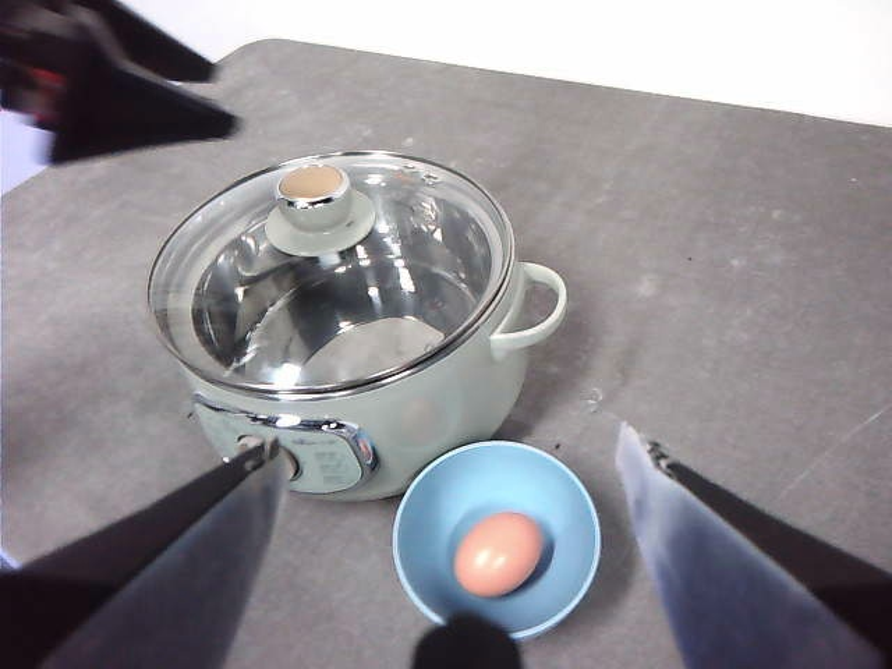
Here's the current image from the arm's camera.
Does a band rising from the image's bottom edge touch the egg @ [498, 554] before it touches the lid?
yes
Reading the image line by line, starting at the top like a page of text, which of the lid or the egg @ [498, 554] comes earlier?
the lid
